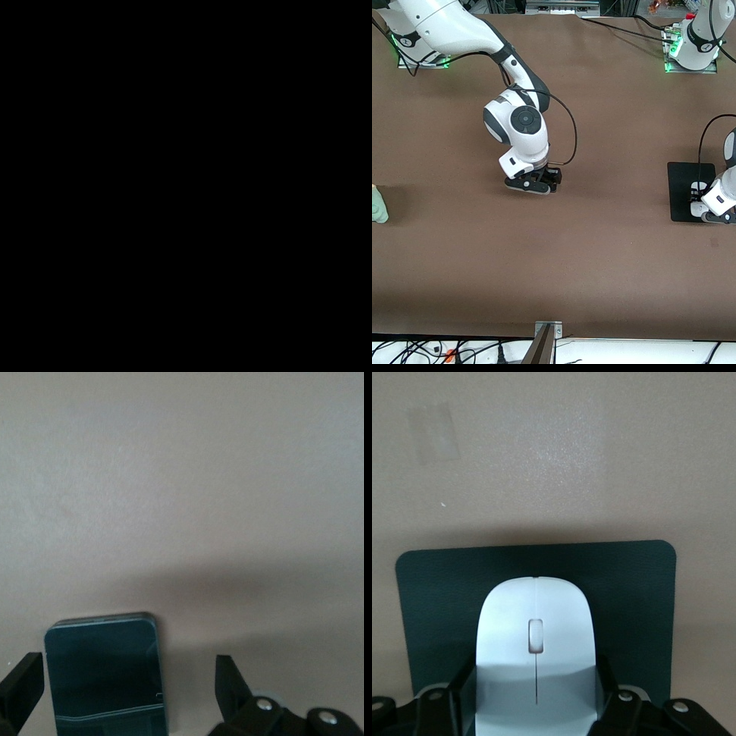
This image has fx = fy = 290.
Approach-axis distance from fingertips to the phone located at (105, 676), please. (Unit: inches)
=> 0.7 inches
How far sideways must you move the gripper to be aligned with the phone located at (105, 676)? (Unit: inches)
=> left 0.7 inches
